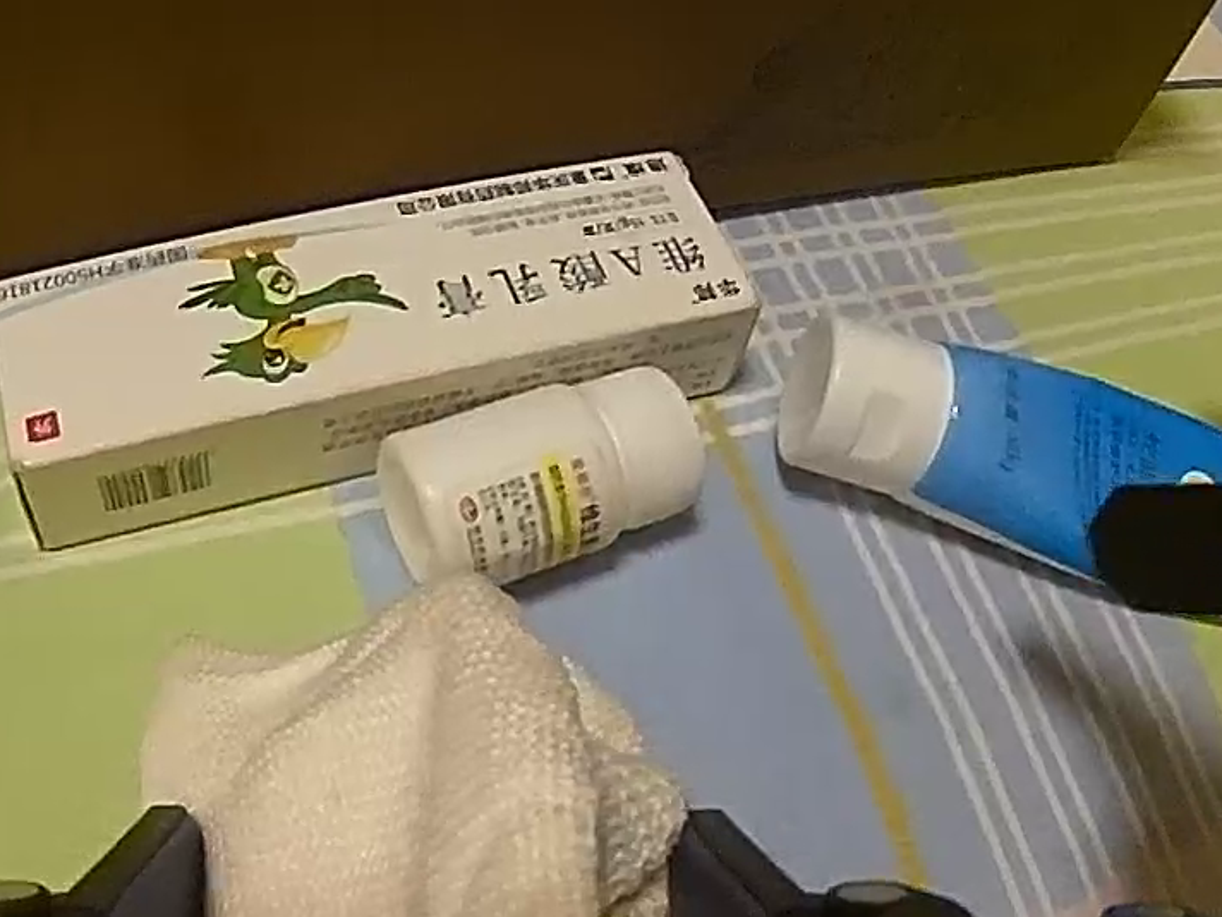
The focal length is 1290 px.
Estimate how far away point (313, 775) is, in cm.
14.3
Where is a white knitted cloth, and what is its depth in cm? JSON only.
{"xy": [423, 807], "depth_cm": 13.8}
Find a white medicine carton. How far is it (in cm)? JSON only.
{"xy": [371, 342], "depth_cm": 20.0}
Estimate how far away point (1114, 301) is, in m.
0.256
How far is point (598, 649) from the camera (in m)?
0.205
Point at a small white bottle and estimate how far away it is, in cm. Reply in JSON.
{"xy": [543, 481], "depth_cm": 19.1}
